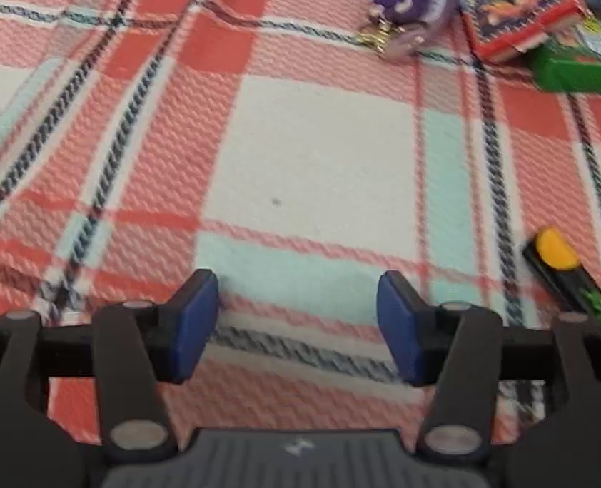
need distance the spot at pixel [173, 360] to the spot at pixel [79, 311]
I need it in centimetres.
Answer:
About 7.5 cm.
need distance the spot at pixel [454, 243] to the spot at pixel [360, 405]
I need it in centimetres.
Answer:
About 6.7 cm.
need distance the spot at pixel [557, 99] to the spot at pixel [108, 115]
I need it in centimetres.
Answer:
About 20.6 cm.
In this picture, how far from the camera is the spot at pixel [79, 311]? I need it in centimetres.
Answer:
About 16.0 cm.
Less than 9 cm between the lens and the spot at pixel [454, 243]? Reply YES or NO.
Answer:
NO.
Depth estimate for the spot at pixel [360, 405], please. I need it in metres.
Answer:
About 0.151 m.
